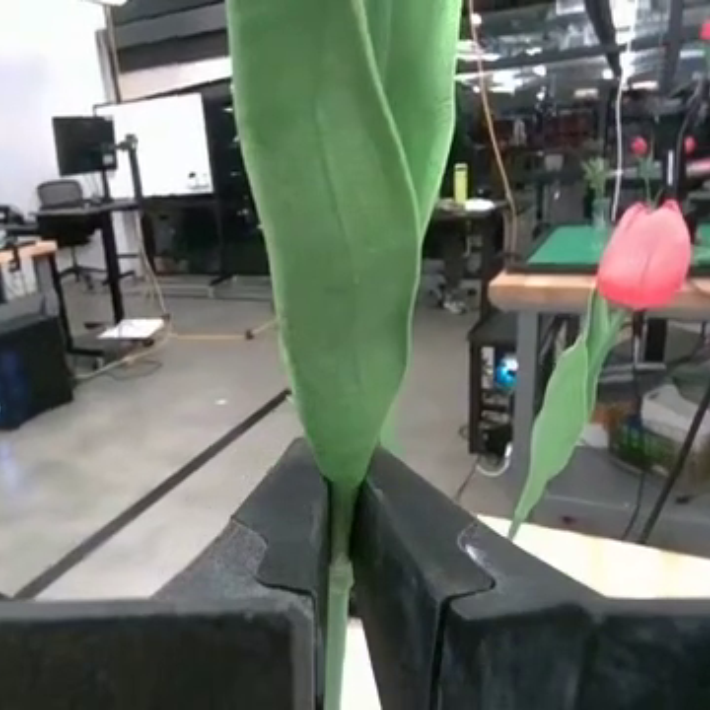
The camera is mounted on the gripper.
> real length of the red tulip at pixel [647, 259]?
Roughly 4.8cm.
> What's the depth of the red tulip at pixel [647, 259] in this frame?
I'd estimate 26.3cm.
